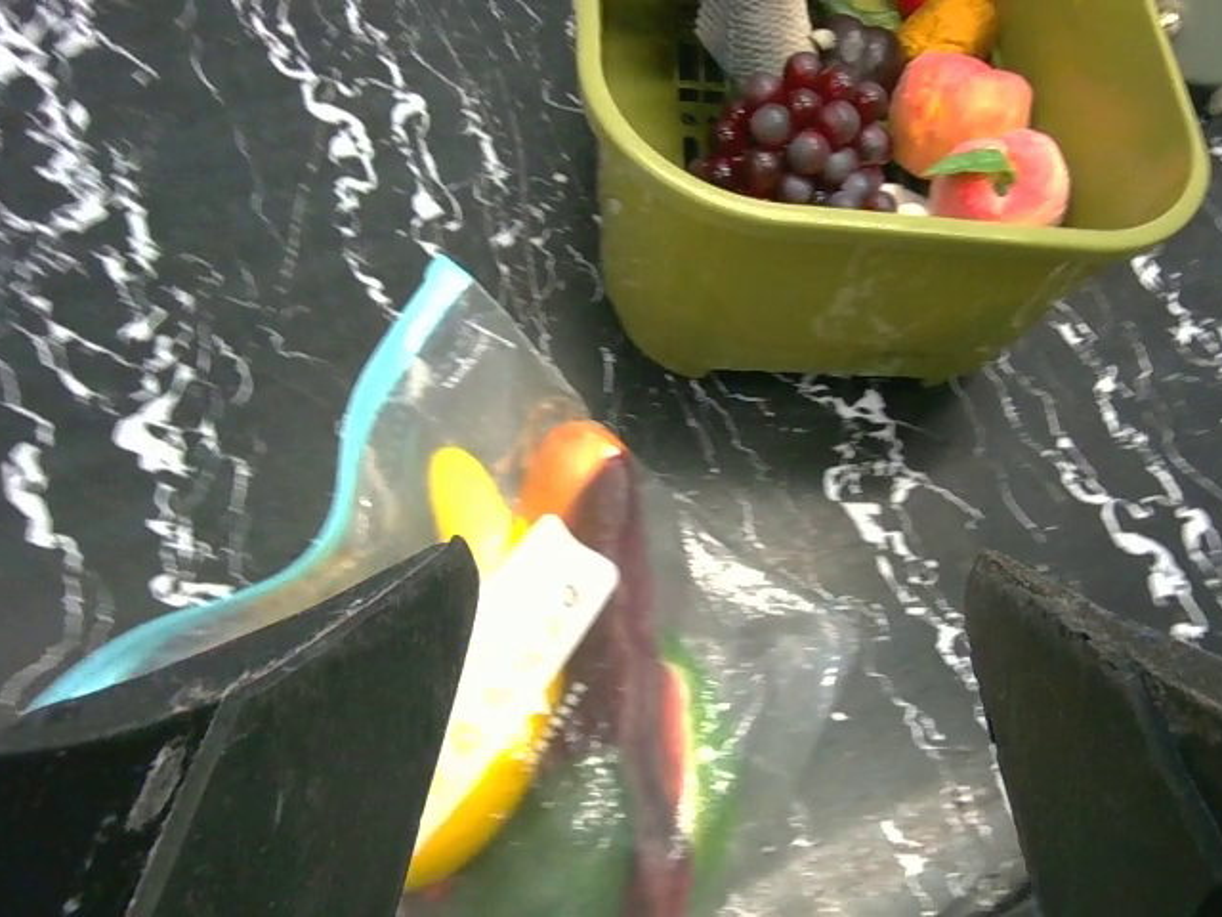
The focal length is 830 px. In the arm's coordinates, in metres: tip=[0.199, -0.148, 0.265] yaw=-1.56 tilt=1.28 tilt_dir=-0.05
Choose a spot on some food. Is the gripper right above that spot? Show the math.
Food: at (1001, 182)
Where the gripper would land: (620, 700)
Error right in the picture ≈ 0.178 m
Error up in the picture ≈ 0.261 m
Picture right, in the arm's axes = (cos(yaw), sin(yaw)) = (cos(-1.56), sin(-1.56)) = (0.011, -1.000)
Picture up, in the arm's axes = (-sin(yaw), cos(yaw)) = (1.000, 0.011)
Move = error right · picture right + error up · picture up = 0.178 · (0.011, -1.000) + 0.261 · (1.000, 0.011) = (0.263, -0.175) m
New position = tip + move = (0.199, -0.148) + (0.263, -0.175) = (0.462, -0.323) m
Length of the move = √(0.263² + (-0.175)²) = 0.316 m
Lined up (within 0.02 m)? 0.316 ≥ 0.02, so no
